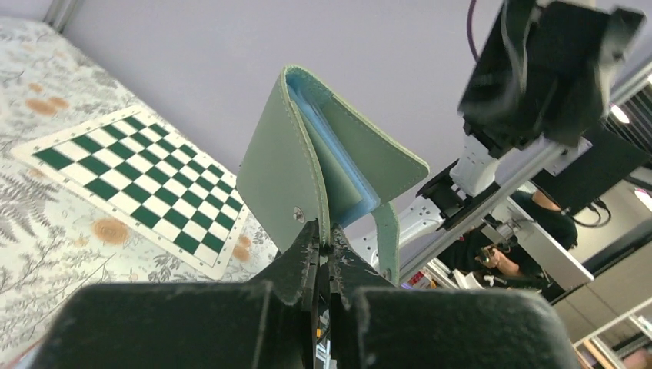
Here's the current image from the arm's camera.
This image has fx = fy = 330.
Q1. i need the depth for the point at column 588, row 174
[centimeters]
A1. 82.7 cm

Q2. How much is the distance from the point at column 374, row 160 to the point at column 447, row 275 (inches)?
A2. 56.4 in

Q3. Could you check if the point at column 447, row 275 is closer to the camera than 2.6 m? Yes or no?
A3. yes

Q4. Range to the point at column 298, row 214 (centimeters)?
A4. 13.6 cm

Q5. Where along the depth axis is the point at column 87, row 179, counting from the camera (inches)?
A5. 19.3 in

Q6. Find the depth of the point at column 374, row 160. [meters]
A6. 0.152 m

